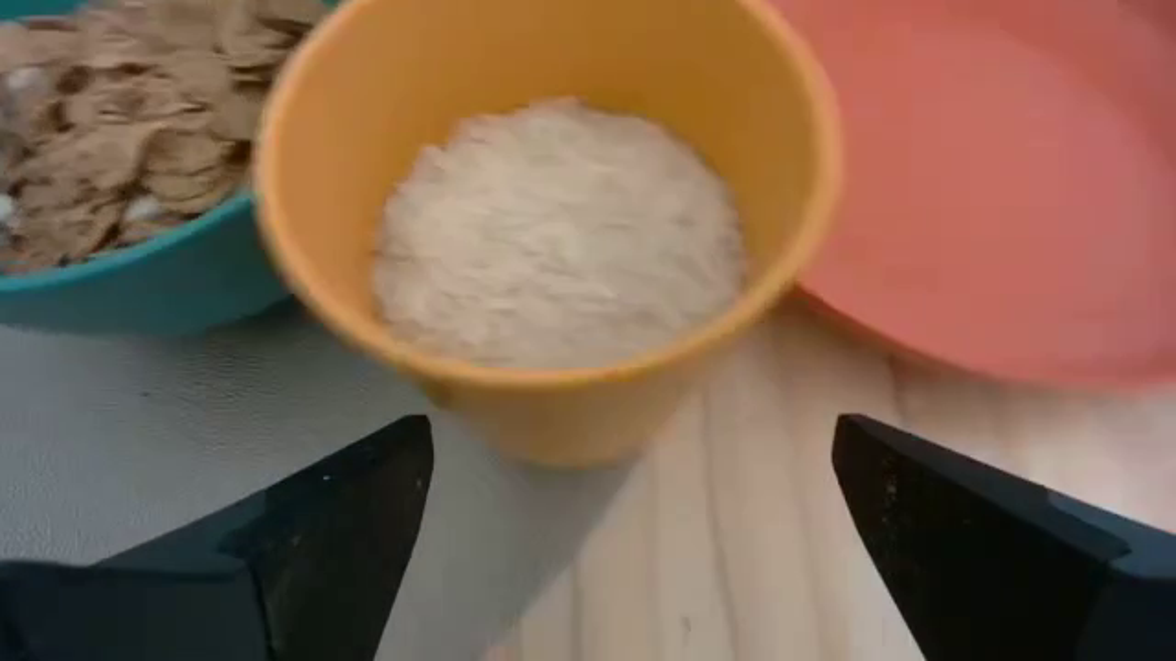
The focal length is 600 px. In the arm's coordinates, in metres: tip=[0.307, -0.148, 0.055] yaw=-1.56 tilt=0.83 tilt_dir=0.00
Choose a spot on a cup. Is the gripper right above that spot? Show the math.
Cup: pixel (550, 219)
Spot straight below the gripper: (641, 435)
Error right in the picture ≈ -0.017 m
Error up in the picture ≈ 0.037 m
Picture right, in the arm's axes = (cos(yaw), sin(yaw)) = (cos(-1.56), sin(-1.56)) = (0.011, -1.000)
Picture up, in the arm's axes = (-sin(yaw), cos(yaw)) = (1.000, 0.011)
Move = error right × picture right + error up × picture up = -0.017 × (0.011, -1.000) + 0.037 × (1.000, 0.011) = (0.037, 0.017) m
Target = tip + move = (0.307, -0.148) + (0.037, 0.017) = (0.344, -0.131) m
Distance to move = √(0.037² + 0.017²) = 0.041 m
Lined up (within 0.02 m)? 0.041 ≥ 0.02, so no
